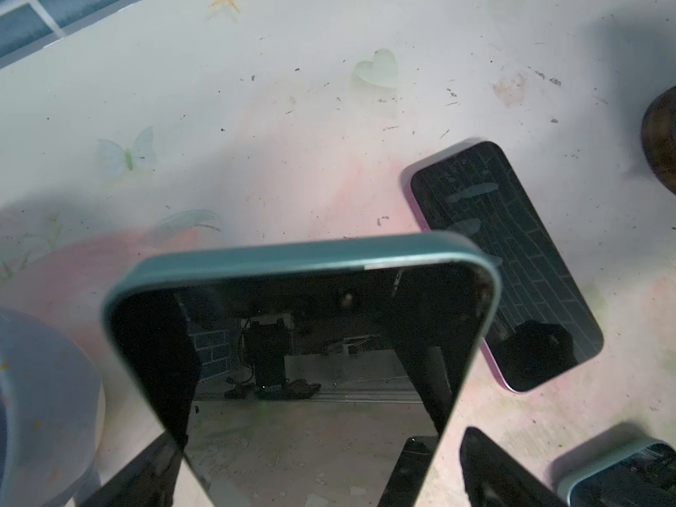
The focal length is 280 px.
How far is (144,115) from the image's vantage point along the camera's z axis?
0.211 meters

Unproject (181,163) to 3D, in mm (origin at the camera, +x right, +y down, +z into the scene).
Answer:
(-114, -60, 203)

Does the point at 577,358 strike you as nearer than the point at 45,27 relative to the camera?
Yes

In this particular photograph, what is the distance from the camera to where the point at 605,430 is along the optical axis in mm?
180

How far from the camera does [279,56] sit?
232 mm

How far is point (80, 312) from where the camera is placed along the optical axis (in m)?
0.172

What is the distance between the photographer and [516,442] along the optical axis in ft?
0.568

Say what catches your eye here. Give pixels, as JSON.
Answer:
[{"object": "teal-edged phone", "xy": [300, 334]}]

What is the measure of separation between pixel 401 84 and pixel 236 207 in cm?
15.3

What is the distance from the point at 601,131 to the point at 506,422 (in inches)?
8.25

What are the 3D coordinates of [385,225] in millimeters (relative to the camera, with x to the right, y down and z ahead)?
(32, -17, 202)

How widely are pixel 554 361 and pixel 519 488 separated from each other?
14.6 centimetres

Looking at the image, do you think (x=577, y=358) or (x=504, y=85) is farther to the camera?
(x=504, y=85)

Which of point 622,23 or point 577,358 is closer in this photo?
point 577,358

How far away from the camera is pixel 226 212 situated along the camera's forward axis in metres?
0.196

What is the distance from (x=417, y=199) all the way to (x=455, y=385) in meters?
0.147

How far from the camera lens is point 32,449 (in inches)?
3.61

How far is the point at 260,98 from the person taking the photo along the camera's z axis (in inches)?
8.70
